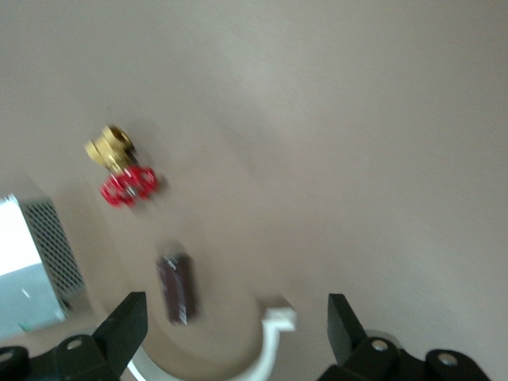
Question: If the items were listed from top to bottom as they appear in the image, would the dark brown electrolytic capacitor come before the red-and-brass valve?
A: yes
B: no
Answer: B

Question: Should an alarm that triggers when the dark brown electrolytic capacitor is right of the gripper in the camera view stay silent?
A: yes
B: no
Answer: A

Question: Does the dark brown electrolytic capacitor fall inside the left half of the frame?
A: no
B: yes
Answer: B

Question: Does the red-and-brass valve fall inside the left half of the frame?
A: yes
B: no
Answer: A

